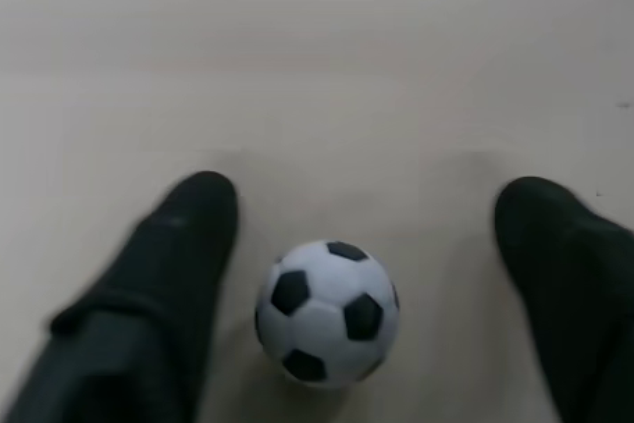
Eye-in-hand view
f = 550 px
The breadth of the ball at (327, 312) is about 23 millimetres.
Looking through the camera, the ball at (327, 312) is about 82 millimetres away.
